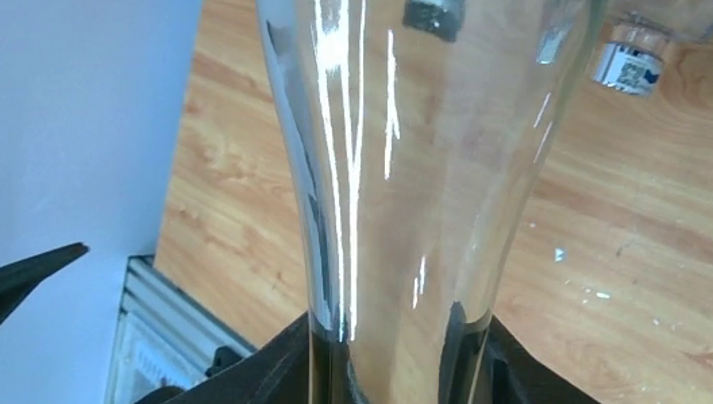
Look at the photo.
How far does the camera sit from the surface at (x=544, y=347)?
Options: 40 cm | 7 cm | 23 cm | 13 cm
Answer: 40 cm
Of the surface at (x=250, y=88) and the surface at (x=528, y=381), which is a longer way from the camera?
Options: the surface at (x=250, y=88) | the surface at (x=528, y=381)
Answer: the surface at (x=250, y=88)
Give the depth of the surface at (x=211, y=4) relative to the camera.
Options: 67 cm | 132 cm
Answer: 67 cm
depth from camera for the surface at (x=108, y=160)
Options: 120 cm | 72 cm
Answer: 72 cm
